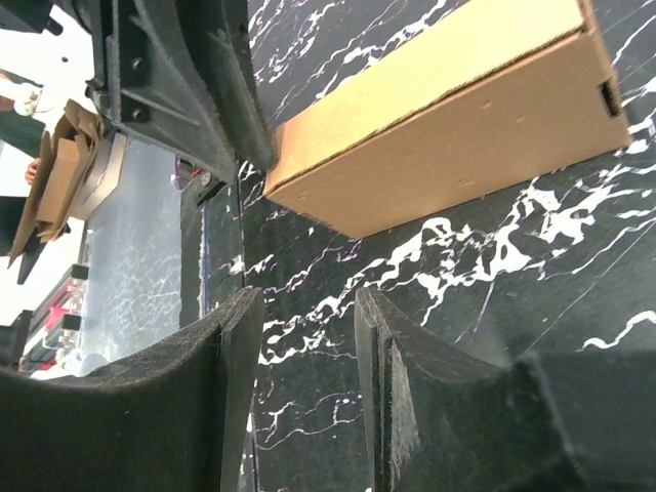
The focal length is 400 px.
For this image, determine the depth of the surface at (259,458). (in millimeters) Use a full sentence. The depth of the surface at (259,458) is 323 mm.
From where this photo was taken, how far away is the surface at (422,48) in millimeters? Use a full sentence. The distance between the lens and the surface at (422,48) is 191 mm.
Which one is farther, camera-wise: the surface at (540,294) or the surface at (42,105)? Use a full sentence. Comparing the surface at (540,294) with the surface at (42,105), the object at greater depth is the surface at (42,105).
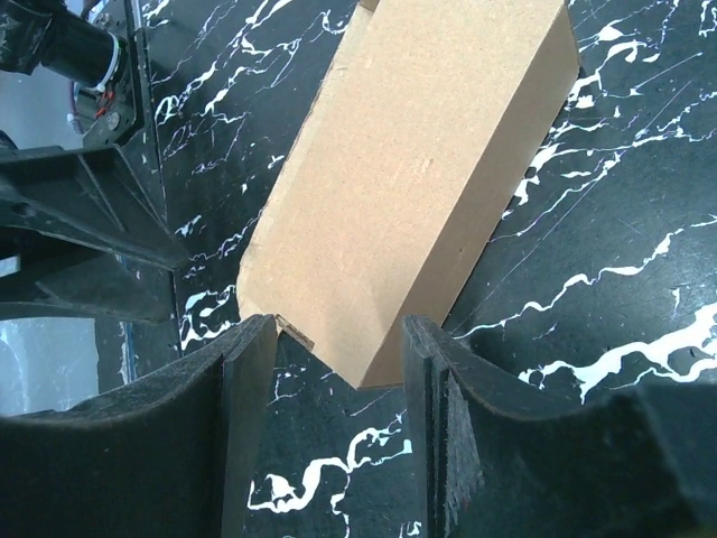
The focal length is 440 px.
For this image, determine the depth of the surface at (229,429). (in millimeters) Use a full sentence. The depth of the surface at (229,429) is 106 mm.
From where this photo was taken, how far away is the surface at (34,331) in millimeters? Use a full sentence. The distance between the lens and the surface at (34,331) is 513 mm.
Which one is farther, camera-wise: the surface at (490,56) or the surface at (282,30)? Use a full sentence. Comparing the surface at (490,56) with the surface at (282,30), the object at greater depth is the surface at (282,30).
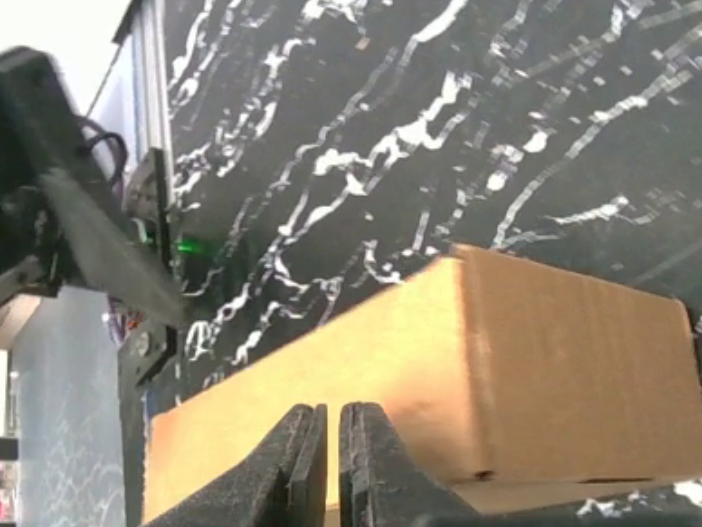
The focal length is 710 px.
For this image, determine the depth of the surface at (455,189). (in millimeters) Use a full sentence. The depth of the surface at (455,189) is 300 mm.
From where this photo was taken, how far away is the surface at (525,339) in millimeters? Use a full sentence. The distance between the lens and the surface at (525,339) is 157 mm.
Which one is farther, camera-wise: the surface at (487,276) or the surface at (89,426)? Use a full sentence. Comparing the surface at (487,276) with the surface at (89,426), the object at greater depth is the surface at (89,426).
